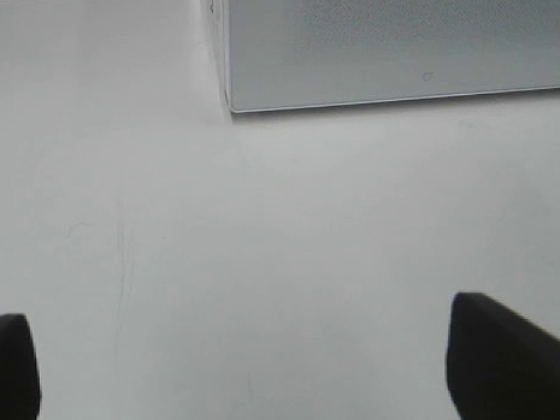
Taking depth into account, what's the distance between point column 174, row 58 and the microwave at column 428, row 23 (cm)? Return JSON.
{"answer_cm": 25.5}

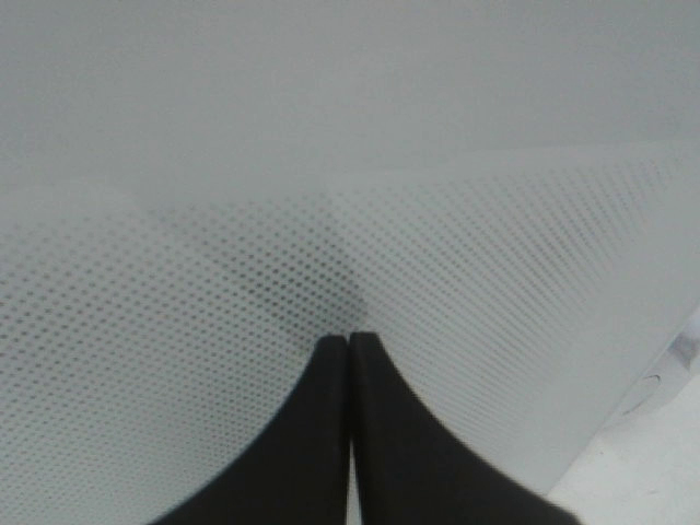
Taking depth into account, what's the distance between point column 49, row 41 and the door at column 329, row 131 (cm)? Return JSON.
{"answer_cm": 5.4}

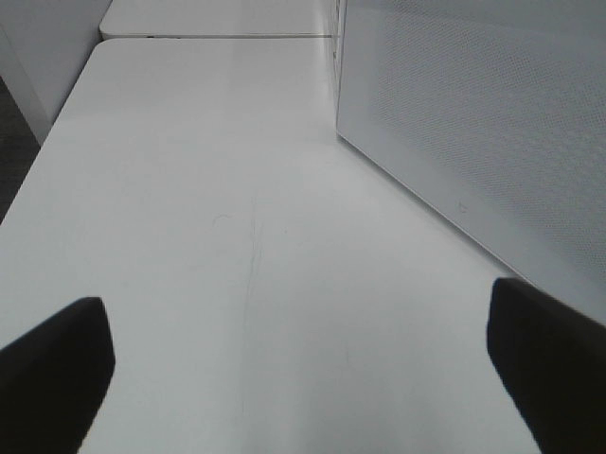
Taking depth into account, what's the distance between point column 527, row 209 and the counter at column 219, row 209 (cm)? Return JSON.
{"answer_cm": 28.5}

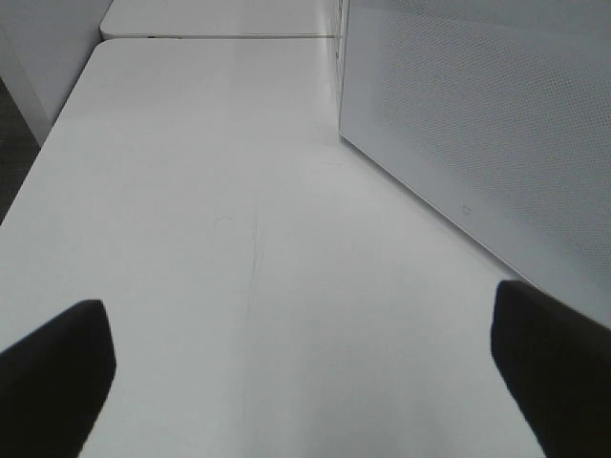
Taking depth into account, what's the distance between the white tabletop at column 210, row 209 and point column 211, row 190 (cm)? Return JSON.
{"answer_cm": 2.7}

